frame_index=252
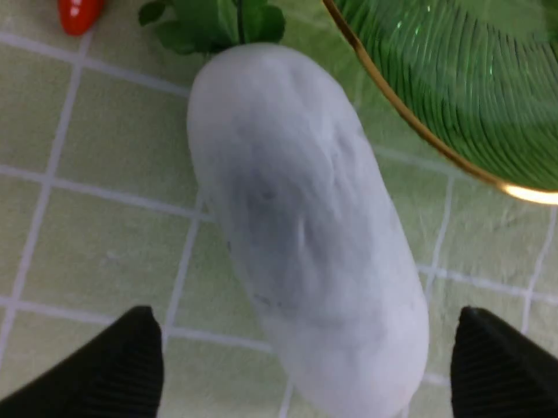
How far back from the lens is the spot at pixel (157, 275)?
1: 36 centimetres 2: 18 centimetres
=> 2
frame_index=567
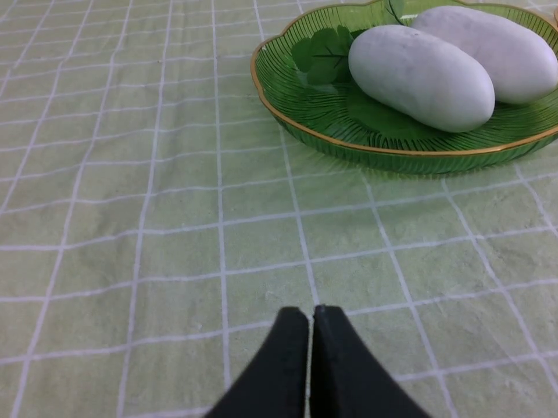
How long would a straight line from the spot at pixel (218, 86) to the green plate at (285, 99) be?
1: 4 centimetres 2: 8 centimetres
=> 2
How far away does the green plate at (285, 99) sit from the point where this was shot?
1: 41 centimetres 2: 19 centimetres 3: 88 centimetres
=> 1
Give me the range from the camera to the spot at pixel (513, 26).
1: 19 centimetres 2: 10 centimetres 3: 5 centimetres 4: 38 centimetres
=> 4
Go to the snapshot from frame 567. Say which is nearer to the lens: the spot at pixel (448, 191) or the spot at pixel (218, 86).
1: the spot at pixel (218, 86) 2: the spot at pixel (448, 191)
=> 2
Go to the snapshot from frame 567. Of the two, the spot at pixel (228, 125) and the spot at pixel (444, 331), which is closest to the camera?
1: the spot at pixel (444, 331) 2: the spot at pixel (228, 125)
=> 1
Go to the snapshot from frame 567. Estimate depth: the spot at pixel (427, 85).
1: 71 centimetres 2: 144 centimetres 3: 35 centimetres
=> 3
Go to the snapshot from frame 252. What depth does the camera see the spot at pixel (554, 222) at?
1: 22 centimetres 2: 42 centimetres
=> 1
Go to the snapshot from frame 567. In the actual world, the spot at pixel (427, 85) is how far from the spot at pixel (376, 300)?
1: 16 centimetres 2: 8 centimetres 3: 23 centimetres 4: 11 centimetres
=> 1
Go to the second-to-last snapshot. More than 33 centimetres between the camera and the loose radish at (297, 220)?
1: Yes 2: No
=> 2
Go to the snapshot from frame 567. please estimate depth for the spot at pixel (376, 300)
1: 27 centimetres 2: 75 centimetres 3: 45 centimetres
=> 1
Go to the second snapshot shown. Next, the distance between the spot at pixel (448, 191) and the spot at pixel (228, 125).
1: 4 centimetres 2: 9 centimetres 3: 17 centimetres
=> 3
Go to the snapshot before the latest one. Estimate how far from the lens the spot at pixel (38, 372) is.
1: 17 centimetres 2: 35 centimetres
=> 1
